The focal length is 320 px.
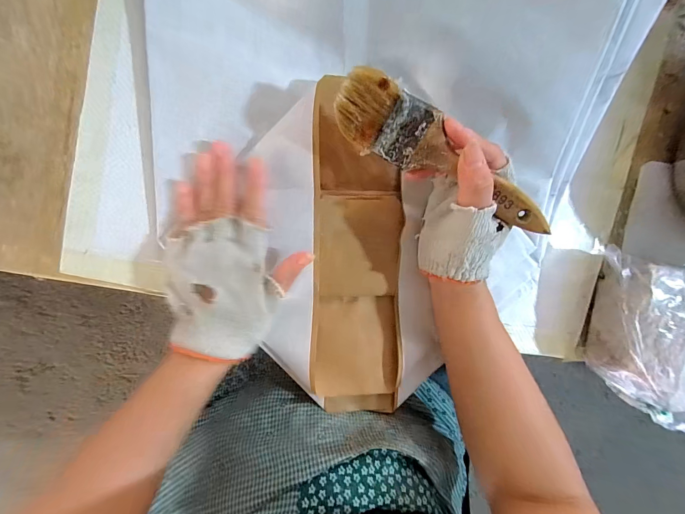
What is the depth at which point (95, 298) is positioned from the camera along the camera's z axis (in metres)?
0.929

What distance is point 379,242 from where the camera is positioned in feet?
1.005

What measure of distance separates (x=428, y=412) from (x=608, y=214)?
0.290 m

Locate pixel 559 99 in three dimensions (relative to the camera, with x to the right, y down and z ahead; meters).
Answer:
(0.180, -0.131, 0.270)

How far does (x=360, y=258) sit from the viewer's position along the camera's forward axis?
0.309 m

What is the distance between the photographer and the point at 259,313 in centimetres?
27.5

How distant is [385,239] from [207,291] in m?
0.162

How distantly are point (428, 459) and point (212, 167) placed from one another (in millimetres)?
327

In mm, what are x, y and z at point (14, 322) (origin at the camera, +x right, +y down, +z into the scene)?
(-918, 184, 908)

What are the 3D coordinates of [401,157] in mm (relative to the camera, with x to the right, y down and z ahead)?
(44, -74, 243)

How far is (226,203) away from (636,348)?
40.1 centimetres

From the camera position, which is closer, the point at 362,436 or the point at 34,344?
the point at 362,436

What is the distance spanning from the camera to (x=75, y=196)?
0.286 m

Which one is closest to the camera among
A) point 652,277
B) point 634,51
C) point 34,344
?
point 634,51

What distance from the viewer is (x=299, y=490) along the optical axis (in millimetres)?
265

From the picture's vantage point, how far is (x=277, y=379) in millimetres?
347

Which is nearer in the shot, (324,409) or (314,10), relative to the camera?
(314,10)

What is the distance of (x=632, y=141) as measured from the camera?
33.6 cm

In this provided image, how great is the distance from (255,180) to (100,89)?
0.156m

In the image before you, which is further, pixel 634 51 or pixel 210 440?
pixel 210 440

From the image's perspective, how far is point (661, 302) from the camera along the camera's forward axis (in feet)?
0.975

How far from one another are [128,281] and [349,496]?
0.266 m

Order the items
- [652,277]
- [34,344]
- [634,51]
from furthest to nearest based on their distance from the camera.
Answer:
1. [34,344]
2. [652,277]
3. [634,51]
